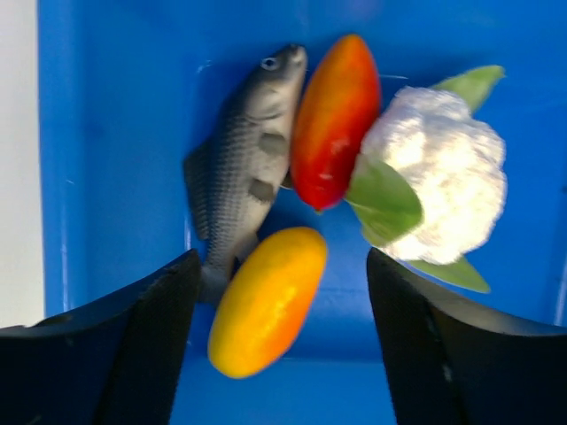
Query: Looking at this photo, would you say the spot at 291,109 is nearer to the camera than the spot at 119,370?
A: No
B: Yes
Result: A: No
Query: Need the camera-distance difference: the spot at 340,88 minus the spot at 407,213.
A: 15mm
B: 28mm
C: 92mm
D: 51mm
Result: D: 51mm
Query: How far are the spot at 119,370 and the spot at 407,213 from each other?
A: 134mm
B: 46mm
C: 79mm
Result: A: 134mm
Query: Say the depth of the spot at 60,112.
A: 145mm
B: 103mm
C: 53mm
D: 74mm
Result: A: 145mm
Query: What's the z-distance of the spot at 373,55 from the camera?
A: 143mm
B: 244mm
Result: B: 244mm
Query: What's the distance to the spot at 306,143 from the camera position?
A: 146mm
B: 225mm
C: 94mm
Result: B: 225mm
